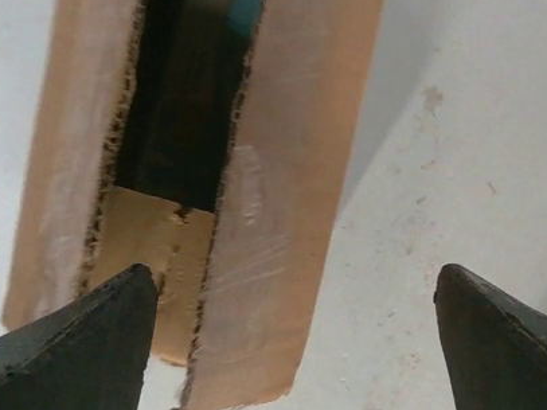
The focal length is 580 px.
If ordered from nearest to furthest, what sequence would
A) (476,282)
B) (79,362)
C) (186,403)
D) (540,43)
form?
(79,362) → (476,282) → (186,403) → (540,43)

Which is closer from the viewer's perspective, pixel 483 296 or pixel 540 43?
pixel 483 296

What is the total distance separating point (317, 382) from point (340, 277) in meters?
0.059

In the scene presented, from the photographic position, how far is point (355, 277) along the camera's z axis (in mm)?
305

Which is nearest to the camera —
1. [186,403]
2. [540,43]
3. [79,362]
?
[79,362]

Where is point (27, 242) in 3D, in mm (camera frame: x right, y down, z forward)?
(-73, 11, 174)

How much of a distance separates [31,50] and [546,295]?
297 millimetres

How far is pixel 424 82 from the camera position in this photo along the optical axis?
29.2cm

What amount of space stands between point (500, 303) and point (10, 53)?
0.279 metres

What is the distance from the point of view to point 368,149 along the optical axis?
297 millimetres

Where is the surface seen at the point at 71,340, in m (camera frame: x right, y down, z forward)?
(-0.034, 0.023, 0.098)

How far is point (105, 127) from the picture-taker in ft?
0.504

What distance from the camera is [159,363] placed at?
0.316 m

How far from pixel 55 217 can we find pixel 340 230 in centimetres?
16.8

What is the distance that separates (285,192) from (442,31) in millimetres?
175

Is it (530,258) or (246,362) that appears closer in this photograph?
(246,362)

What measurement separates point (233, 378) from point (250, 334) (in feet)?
0.044

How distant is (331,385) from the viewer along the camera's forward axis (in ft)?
1.023

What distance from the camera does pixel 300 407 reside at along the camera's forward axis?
31.4cm

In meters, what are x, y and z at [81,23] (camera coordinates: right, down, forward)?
(-0.052, -0.049, 0.158)

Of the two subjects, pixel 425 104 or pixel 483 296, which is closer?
pixel 483 296

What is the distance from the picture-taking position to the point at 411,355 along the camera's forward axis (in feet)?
1.009

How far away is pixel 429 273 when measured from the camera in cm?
30.2
